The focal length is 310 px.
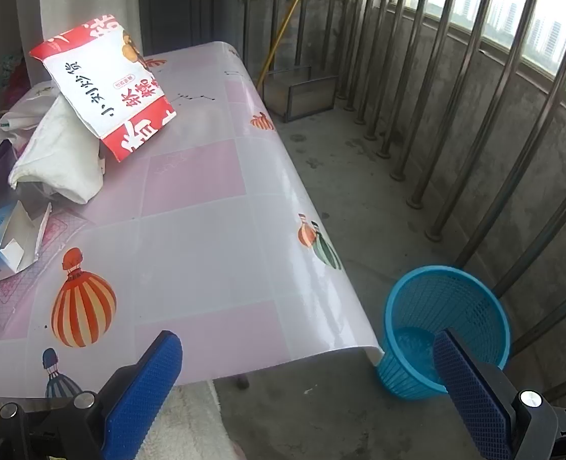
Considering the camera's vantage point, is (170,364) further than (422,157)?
No

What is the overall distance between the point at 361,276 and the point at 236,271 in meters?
0.66

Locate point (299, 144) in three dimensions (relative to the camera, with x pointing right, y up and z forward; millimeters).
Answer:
(64, 351, 1267)

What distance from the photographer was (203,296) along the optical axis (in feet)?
0.66

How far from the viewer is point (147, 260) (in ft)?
0.72

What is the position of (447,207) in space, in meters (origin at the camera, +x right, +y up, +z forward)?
(0.466, 0.073, 0.809)

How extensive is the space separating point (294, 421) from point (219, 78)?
2.192ft

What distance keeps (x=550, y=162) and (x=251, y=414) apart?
0.87 meters

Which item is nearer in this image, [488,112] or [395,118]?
[488,112]

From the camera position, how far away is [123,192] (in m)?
0.27

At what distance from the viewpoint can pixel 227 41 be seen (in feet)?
3.27

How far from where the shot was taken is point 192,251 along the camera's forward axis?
227 mm

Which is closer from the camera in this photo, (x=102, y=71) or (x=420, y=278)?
(x=102, y=71)

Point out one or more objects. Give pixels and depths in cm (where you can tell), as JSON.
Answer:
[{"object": "metal railing", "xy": [550, 101], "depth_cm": 42.5}, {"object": "blue mesh bin", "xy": [444, 322]}]

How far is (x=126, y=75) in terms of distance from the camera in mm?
271

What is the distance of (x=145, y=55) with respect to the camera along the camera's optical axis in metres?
0.94

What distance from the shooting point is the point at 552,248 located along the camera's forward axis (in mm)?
533
